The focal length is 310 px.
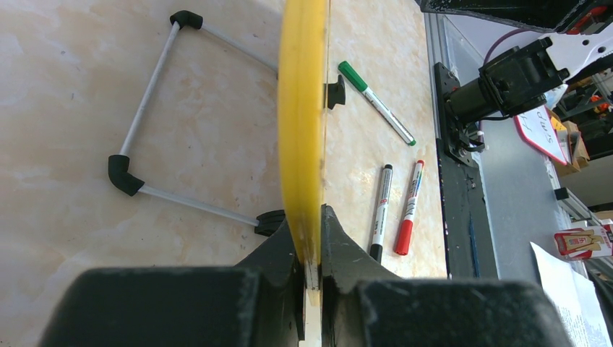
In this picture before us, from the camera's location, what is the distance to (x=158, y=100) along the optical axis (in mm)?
217

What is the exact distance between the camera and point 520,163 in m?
0.66

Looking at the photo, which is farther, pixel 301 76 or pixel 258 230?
pixel 258 230

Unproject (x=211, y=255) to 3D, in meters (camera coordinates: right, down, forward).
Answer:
(-0.066, 0.054, 0.205)

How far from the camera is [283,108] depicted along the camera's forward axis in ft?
0.22

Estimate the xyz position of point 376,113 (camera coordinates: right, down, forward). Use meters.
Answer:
(0.082, -0.076, 0.392)

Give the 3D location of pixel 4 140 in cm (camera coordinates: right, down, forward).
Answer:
(-15.9, -1.7, 16.0)

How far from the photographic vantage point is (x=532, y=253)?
54.3 cm

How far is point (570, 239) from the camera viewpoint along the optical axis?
1.933 ft

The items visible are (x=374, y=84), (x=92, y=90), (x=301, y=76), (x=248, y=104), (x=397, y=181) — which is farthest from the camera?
(x=374, y=84)

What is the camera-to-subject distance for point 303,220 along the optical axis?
7.6 centimetres

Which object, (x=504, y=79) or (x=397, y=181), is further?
(x=504, y=79)

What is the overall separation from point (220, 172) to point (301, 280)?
0.15 meters

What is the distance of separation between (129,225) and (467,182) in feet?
1.50

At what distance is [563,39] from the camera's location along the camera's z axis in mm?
396

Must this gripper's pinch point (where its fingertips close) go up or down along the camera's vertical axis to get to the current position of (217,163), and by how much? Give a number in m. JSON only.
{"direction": "up", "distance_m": 0.027}

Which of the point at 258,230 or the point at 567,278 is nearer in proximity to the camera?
the point at 258,230

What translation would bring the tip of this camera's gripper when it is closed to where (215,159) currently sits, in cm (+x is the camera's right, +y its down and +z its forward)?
(-7.1, -3.0, 8.0)

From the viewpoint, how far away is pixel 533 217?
602 millimetres

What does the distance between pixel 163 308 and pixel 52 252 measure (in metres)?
0.17

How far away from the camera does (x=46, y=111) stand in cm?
17.5

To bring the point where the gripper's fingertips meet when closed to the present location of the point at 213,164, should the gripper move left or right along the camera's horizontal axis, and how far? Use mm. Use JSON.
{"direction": "left", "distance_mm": 72}

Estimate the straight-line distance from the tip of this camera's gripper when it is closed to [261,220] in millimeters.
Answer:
94

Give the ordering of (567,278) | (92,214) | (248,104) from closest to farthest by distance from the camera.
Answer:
(92,214) → (248,104) → (567,278)

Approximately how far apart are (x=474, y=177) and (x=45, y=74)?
0.53 metres

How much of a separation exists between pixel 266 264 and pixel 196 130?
0.563 ft

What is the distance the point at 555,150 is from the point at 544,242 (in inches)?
13.30
